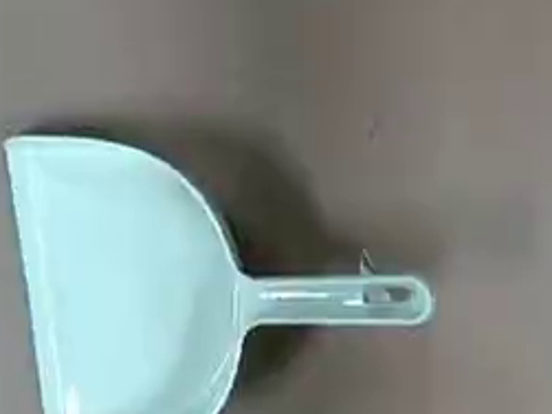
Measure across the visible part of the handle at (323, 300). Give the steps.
Actual span ≈ 12.1 cm
Endpoints: (251, 300), (432, 300)
Span in the image = 432 − 251 = 181 px
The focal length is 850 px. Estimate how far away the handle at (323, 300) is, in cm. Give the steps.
Depth = focal length × actual span / span in the image = 850 × 12.1 / 181 = 56.8 cm
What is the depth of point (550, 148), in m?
0.598
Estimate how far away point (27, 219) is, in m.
0.599
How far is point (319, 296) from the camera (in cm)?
56.0
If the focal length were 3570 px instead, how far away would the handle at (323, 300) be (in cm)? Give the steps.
Depth = focal length × actual span / span in the image = 3570 × 12.1 / 181 = 238.7 cm
